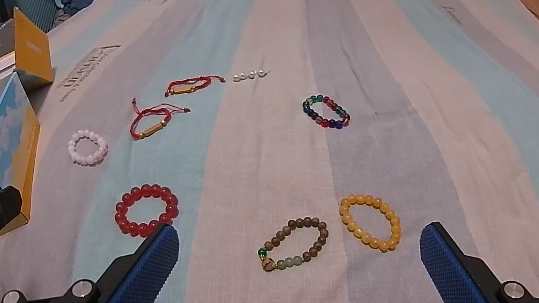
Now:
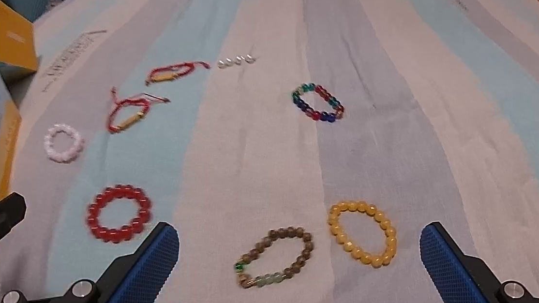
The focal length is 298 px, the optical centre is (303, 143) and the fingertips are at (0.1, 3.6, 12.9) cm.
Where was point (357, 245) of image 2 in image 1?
[366, 232]
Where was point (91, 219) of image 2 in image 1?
[119, 216]
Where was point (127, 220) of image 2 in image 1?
[154, 215]
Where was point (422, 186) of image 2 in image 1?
[421, 182]
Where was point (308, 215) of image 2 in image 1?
[321, 208]
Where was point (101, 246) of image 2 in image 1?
[128, 241]
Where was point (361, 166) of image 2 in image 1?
[366, 165]
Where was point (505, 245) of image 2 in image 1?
[504, 239]
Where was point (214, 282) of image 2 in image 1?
[238, 267]
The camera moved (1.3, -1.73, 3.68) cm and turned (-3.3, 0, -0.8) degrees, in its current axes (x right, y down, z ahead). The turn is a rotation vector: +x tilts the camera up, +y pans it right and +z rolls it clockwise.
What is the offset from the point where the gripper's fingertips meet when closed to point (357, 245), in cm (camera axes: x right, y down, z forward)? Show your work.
In image 1: (366, 232)
Lens distortion: small
With the camera's turn undone = (366, 232) rotated by (3.3, 0, 0.8) degrees = (364, 214)
Shift in y = 214 − 245 = -31 px
Pixels from centre = 214 − 143 = 71 px
Depth = (focal length × move down − pixels from centre × move ahead) ÷ shift = (298 × (-1.73) − 71 × 3.68) ÷ (-31) = (-515.54 − 261.28) ÷ (-31) = -776.82 ÷ (-31) = 25.1 cm
Right of the camera ≈ 4.8 cm
Down from the camera ≈ 9.1 cm
From the fingertips = (right, down, depth) − fingertips = (4.8, 9.1, 25.1) − (0.1, 3.6, 12.9) = (4.7, 5.5, 12.2) cm
Is that point where the fingertips would close? no
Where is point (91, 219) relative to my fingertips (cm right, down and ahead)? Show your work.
In image 1: (119, 216)
Lens distortion: too large to triangulate
Depth ≈ 24.8 cm
Right of the camera ≈ -22.3 cm
Down from the camera ≈ 8.0 cm
From the fingertips = (right, down, depth) − fingertips = (-22.3, 8.0, 24.8) − (0.1, 3.6, 12.9) = (-22.4, 4.4, 11.9) cm
Is that point where the fingertips would close? no
